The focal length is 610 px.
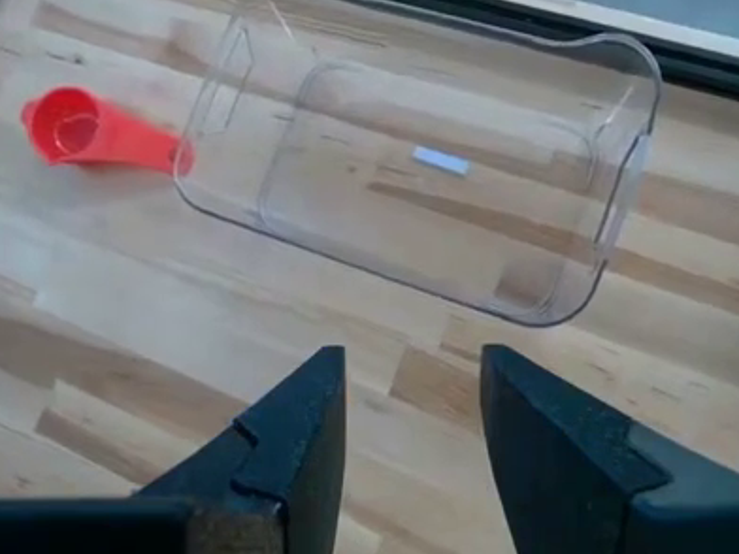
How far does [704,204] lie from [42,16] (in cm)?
56.5

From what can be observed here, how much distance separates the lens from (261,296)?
18.07 inches

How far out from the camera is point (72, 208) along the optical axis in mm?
501

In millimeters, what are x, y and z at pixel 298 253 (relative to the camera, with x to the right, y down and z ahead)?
(-53, -18, 459)

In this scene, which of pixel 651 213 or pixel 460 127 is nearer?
pixel 651 213

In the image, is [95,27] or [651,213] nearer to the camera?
[651,213]

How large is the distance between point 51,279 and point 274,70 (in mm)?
248

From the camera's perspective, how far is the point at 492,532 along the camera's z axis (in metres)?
0.405

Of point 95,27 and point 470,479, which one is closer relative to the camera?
point 470,479

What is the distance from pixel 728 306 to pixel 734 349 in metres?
0.028

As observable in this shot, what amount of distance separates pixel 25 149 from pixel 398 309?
1.158 ft

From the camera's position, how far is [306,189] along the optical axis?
0.465 meters

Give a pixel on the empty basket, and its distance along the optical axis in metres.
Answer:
(419, 162), 0.452 metres

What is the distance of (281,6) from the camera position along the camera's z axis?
1.618ft

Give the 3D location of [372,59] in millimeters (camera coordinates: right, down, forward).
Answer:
(2, -169, 471)

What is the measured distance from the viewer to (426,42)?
1.526ft

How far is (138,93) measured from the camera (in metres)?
0.506

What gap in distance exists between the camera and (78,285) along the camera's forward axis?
489 millimetres
